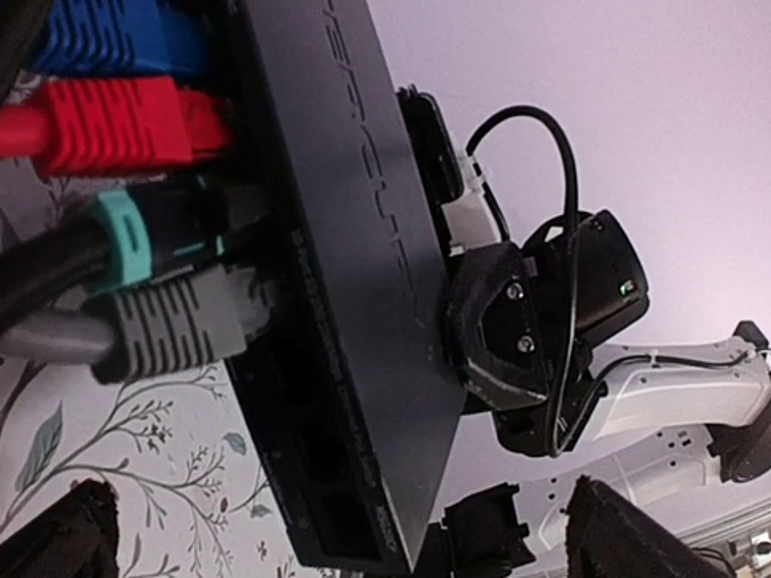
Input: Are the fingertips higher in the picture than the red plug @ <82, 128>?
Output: No.
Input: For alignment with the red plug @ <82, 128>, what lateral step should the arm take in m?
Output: Around 0.032 m left.
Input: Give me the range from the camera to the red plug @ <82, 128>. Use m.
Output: Somewhere near 0.060 m.
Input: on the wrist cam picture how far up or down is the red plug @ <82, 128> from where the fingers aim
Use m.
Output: Shift 0.074 m up to line up.
